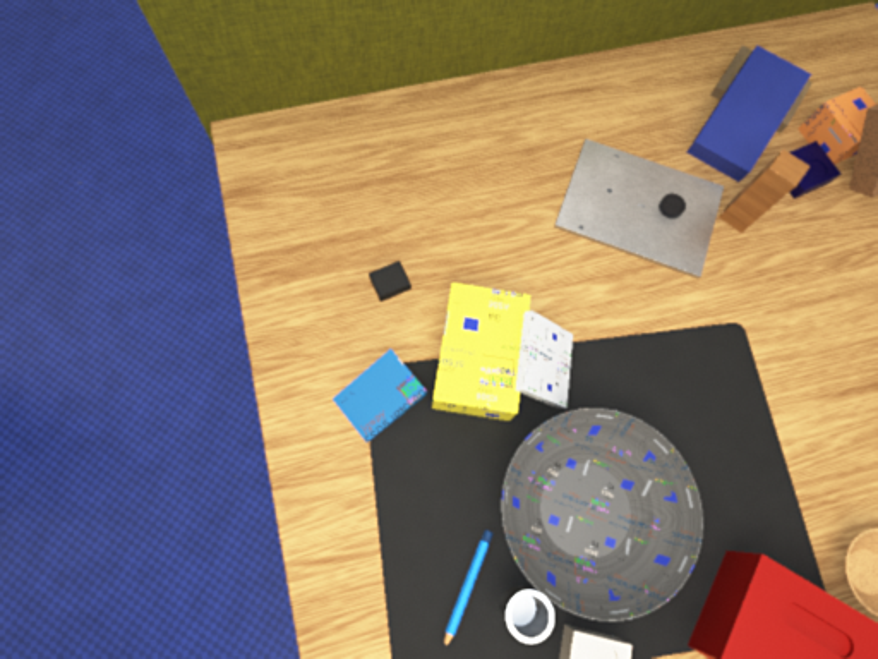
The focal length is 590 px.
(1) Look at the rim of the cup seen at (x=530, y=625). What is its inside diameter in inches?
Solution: 1.5
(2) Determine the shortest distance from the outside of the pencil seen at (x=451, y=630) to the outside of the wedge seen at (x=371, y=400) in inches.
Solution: 6.1
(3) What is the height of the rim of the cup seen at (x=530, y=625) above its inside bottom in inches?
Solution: 2.3
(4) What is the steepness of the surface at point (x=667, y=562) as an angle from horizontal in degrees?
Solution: 52
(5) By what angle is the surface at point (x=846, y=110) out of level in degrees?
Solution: 0
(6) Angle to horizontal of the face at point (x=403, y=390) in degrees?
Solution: 13
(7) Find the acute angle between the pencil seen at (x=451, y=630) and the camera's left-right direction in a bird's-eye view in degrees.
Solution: 67
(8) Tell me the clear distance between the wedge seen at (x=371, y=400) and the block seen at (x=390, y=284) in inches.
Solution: 2.6
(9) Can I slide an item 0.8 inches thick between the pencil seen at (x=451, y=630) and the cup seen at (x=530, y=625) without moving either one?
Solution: Yes.
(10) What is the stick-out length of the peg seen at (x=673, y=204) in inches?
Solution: 0.4
